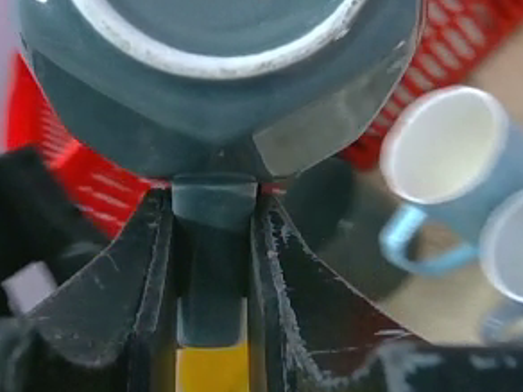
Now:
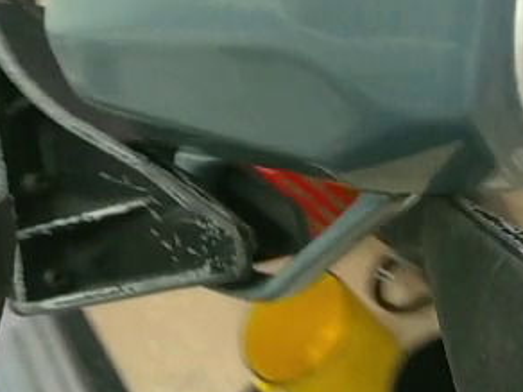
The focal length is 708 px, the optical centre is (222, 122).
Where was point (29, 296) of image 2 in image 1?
out of view
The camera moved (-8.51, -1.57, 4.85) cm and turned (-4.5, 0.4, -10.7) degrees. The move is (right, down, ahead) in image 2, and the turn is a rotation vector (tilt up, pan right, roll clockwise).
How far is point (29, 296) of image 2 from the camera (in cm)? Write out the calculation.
Same point in image 1: out of view, so can't triangulate
Estimated depth ≈ 20.9 cm
